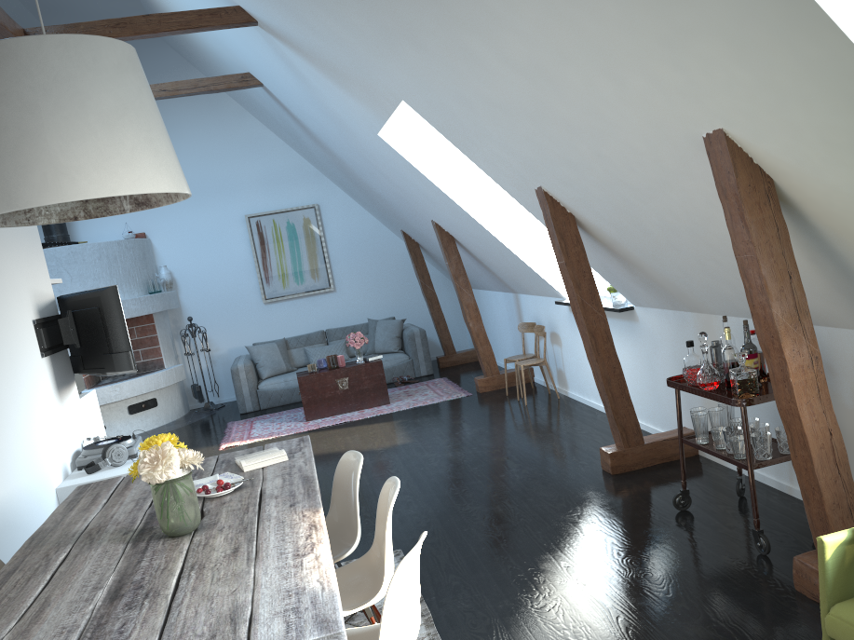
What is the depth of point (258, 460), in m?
3.830
